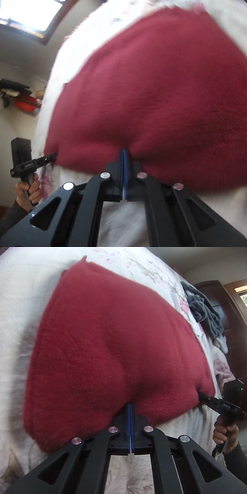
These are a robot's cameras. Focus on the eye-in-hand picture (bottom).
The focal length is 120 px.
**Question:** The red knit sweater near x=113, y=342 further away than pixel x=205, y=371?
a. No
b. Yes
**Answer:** a. No

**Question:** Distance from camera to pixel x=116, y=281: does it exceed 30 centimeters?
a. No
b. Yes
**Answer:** a. No

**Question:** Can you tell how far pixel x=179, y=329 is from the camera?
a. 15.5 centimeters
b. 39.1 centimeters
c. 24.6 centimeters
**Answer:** c. 24.6 centimeters

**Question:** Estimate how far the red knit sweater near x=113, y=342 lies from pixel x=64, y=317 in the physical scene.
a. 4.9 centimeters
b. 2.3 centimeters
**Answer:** a. 4.9 centimeters

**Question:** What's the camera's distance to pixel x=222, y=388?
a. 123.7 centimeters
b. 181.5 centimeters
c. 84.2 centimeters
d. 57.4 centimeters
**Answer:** d. 57.4 centimeters

